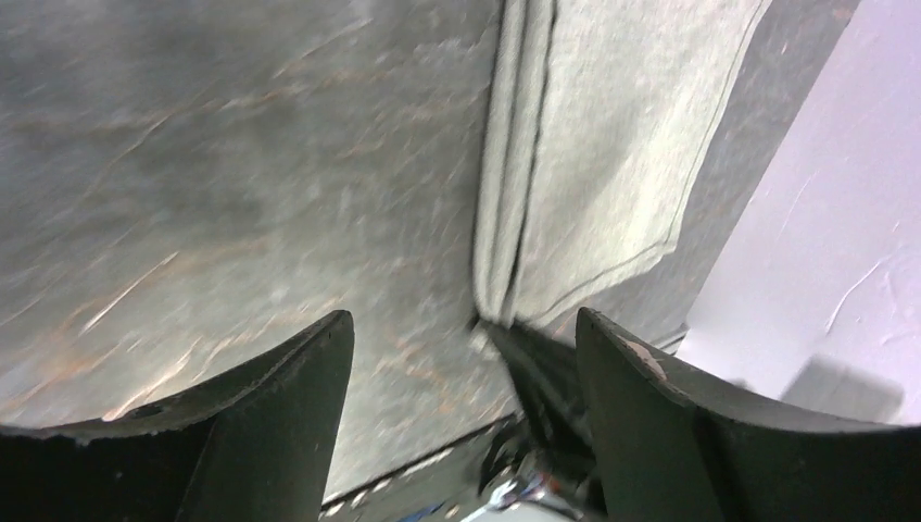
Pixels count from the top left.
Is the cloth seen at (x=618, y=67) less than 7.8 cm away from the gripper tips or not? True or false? False
